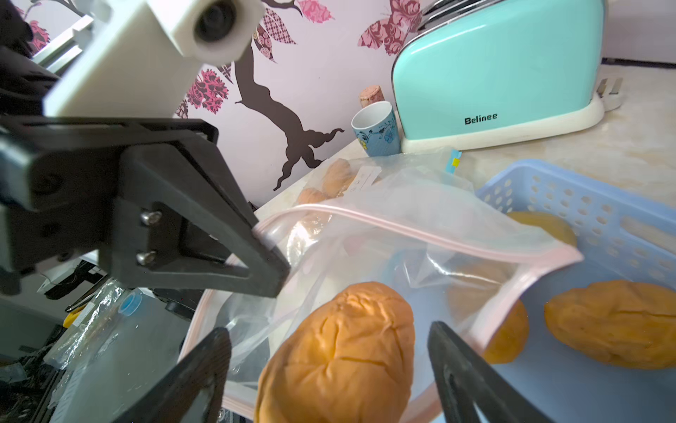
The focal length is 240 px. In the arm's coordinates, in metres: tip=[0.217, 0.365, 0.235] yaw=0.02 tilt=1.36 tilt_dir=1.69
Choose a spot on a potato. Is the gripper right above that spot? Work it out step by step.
Potato: at (336, 362)
Where the gripper would land: (331, 338)
Gap right in the picture ~ 0.003 m
Gap up in the picture ~ -0.008 m
Picture right, in the arm's axes = (cos(yaw), sin(yaw)) = (cos(0.02), sin(0.02)) = (1.000, 0.020)
Picture up, in the arm's axes = (-sin(yaw), cos(yaw)) = (-0.020, 1.000)
Move = gap right * picture right + gap up * picture up = 0.003 * (1.000, 0.020) + (-0.008) * (-0.020, 1.000) = (0.003, -0.008) m
Goal = tip + move = (0.217, 0.365) + (0.003, -0.008) = (0.220, 0.357) m
Distance to move = sqrt(0.003**2 + (-0.008)**2) = 0.009 m
Lined up (within 0.02 m)? 0.009 < 0.02, so yes
